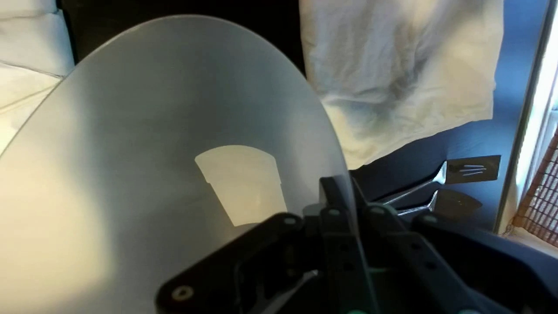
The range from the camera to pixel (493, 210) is 0.721 meters.
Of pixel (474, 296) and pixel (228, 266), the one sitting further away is pixel (228, 266).
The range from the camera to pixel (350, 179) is 0.159 meters.
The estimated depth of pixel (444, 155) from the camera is 0.588 meters.
